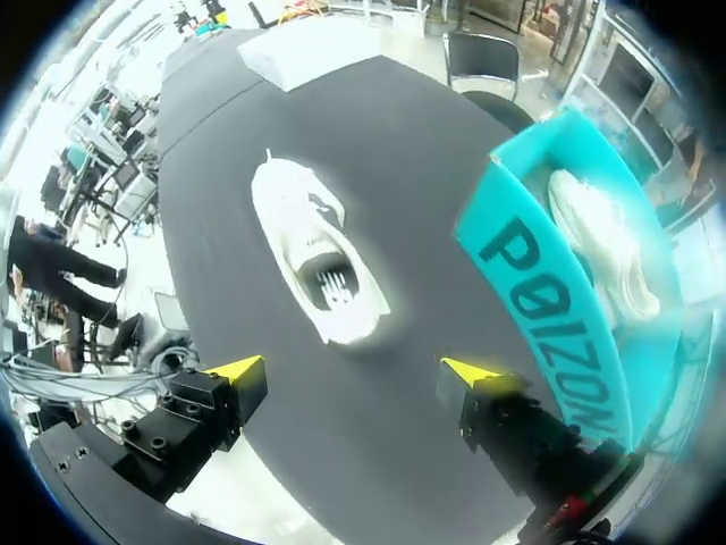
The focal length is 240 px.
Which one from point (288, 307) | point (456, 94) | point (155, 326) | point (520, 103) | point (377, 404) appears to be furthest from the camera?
point (155, 326)

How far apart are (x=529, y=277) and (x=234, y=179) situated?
1.592ft

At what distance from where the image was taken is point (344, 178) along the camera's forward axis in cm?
35.3

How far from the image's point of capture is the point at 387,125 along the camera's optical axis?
0.37 metres

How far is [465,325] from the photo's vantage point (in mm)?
280

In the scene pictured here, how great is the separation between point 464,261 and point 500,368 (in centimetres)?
15.5

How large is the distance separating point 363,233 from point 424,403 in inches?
9.50

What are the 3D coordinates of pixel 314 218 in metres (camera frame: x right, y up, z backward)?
(-0.042, 0.059, -0.242)

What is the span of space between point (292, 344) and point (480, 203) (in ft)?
0.93

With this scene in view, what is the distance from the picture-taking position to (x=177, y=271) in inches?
14.10

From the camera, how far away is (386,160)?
1.157ft

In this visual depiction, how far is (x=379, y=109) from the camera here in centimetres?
38.8

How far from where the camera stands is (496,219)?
0.21 metres

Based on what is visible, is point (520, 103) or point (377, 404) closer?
point (377, 404)

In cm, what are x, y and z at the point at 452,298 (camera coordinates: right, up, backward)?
(12.5, -2.9, -29.1)

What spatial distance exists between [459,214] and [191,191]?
1.701ft

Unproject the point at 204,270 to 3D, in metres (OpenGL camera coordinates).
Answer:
(-0.254, 0.008, -0.348)

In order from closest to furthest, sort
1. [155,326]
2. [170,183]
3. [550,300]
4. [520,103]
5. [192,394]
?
[192,394] → [550,300] → [170,183] → [520,103] → [155,326]

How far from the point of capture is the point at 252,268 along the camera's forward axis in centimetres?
33.5

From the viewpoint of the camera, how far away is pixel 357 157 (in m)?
0.36

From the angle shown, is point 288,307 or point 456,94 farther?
point 456,94

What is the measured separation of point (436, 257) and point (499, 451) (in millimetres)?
279

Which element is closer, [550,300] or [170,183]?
[550,300]
